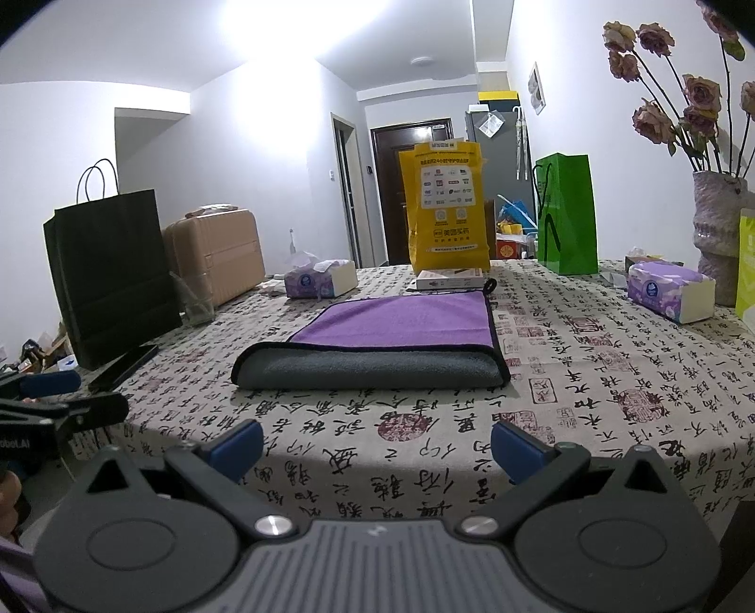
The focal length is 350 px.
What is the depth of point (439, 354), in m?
0.341
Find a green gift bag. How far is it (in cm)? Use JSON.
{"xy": [567, 241], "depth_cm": 65.2}
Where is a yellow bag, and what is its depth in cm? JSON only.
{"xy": [441, 175], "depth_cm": 67.6}
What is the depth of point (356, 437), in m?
0.274
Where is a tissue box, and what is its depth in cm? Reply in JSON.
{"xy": [331, 277], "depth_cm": 69.8}
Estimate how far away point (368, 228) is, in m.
4.465
